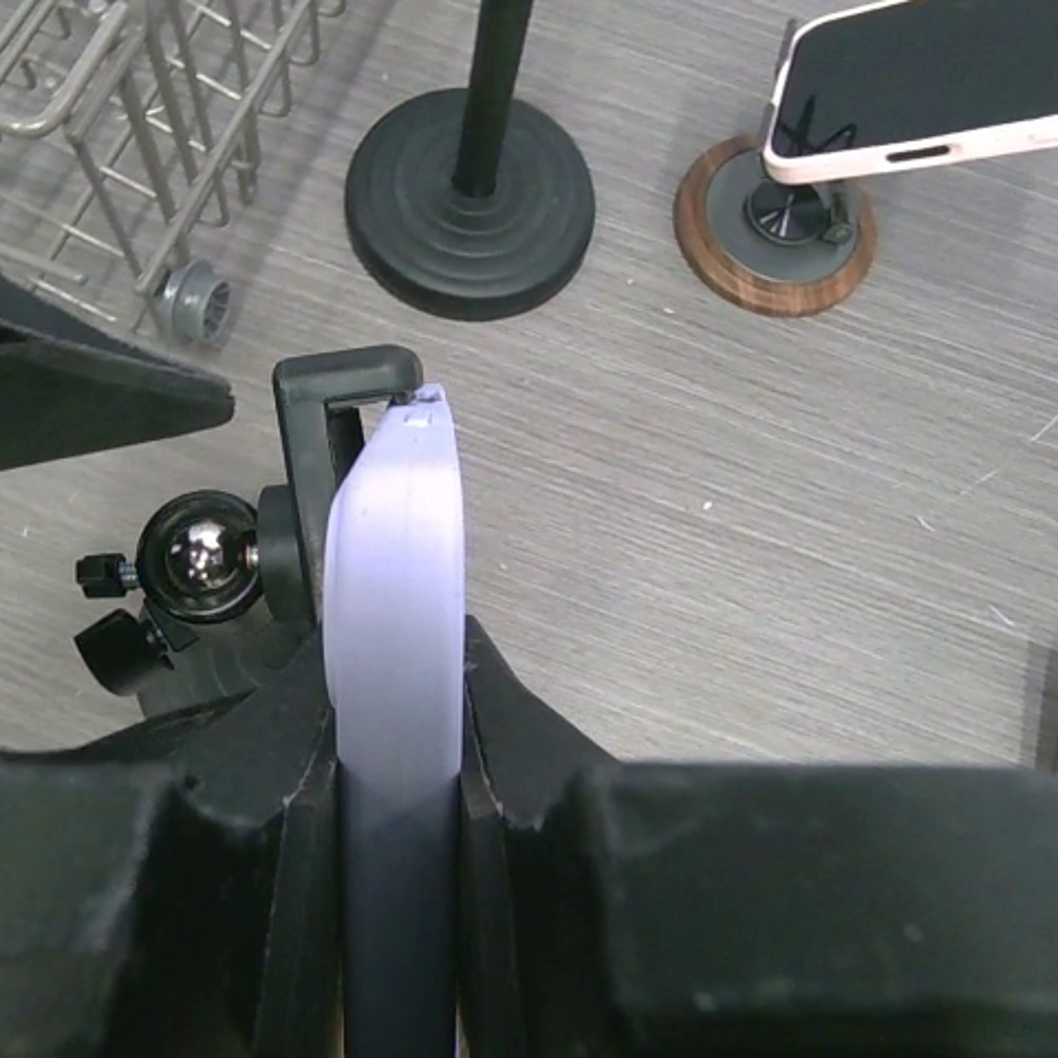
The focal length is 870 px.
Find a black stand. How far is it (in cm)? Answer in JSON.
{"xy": [472, 210], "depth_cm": 36.9}
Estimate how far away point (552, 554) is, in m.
0.352
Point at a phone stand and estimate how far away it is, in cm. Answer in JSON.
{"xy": [781, 252], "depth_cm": 38.1}
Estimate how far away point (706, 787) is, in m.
0.033
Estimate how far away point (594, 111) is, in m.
0.407
